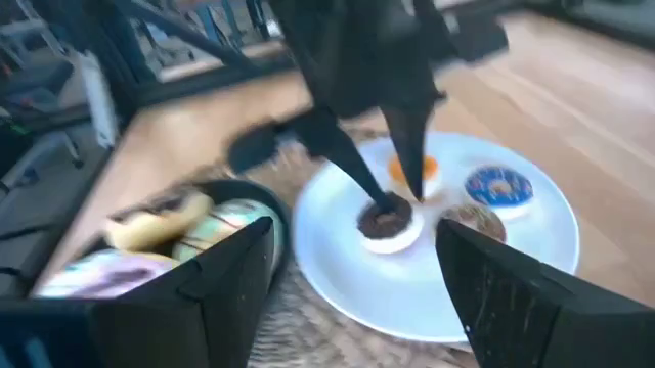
Seen from the wrist camera, the white plate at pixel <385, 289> sits off the gripper axis vertically, at 0.091 m down.
The white plate is positioned to the gripper's right.
Moving straight along its axis, the tool tip reaches the level of the white plate after 0.090 m.
The gap between the jaw tips and the small brown mini donut at pixel <472, 215> is about 0.162 m.
